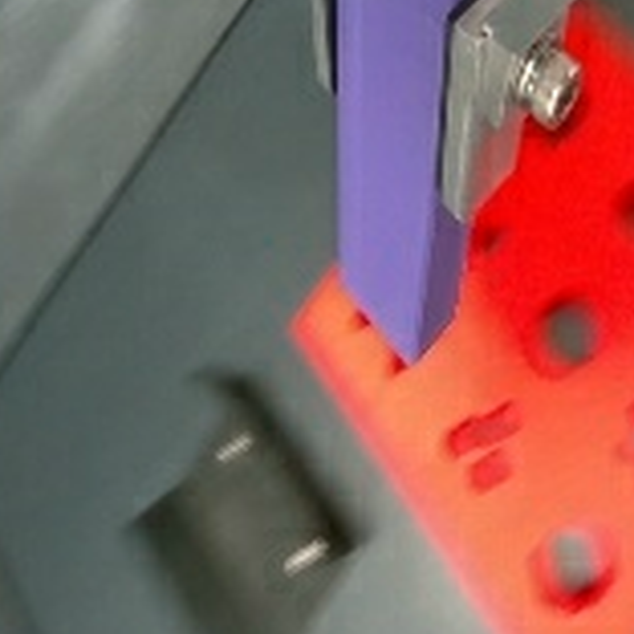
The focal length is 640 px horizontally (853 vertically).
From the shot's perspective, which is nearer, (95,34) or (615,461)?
(615,461)

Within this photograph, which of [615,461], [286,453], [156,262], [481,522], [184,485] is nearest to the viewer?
[615,461]

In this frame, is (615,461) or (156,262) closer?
(615,461)

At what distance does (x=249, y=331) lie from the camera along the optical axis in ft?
1.566

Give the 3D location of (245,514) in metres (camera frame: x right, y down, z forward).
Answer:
(-0.048, 0.101, 0.455)

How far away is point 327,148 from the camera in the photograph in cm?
47.1

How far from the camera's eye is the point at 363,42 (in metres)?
0.141

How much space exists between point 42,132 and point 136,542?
245 mm

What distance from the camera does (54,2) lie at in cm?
47.9

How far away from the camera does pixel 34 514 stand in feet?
1.734

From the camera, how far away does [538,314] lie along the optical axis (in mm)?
358

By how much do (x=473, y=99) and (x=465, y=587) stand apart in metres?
0.333

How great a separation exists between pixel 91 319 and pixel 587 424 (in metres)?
0.382

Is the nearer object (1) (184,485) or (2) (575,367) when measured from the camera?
(2) (575,367)

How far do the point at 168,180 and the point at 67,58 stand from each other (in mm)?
101

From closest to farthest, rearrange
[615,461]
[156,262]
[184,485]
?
1. [615,461]
2. [184,485]
3. [156,262]

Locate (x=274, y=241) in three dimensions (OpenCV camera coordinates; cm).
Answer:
(-3.1, -4.3, 47.8)

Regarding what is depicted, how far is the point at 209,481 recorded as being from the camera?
46.7cm

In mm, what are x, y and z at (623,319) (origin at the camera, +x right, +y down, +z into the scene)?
(170, 1, 338)

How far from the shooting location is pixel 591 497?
1.101 ft

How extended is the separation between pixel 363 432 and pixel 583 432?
0.150m

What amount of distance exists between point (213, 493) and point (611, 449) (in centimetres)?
26.8

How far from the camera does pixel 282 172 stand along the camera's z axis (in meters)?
0.482
